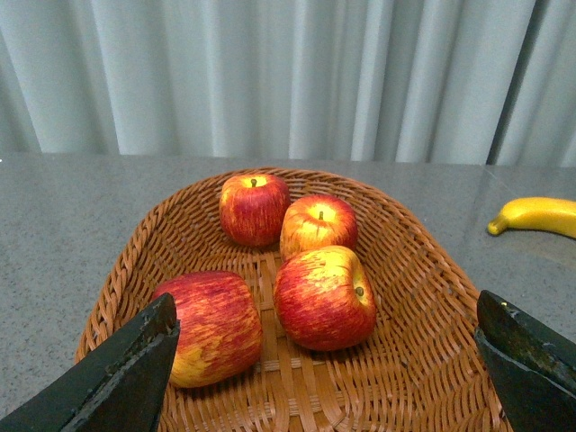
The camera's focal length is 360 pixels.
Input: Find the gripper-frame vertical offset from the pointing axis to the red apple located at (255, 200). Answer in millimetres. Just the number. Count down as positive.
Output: 73
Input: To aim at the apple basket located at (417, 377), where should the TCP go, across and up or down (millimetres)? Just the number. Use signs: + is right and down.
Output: 75, 133
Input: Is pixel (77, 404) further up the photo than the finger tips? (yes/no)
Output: No.
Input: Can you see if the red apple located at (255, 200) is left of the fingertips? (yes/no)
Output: Yes.
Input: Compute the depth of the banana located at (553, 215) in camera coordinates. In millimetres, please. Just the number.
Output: 414
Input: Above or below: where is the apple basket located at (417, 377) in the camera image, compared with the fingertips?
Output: Below.
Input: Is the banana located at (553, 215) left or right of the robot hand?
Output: right
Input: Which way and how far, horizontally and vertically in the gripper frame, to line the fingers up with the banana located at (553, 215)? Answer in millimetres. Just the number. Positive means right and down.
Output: 301, 132
